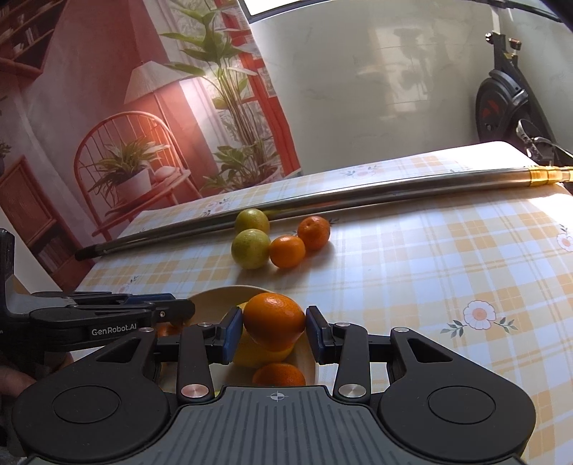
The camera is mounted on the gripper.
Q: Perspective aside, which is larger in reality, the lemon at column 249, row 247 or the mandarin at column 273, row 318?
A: The lemon.
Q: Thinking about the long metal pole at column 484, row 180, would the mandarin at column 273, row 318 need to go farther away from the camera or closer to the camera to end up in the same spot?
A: Farther.
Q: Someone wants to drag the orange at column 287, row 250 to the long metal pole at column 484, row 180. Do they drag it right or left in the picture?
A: Right.
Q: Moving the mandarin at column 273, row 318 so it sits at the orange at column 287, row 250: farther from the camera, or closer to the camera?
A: Farther.
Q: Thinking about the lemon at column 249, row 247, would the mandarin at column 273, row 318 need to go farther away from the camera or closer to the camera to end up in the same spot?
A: Farther.
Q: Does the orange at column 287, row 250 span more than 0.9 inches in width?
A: Yes.
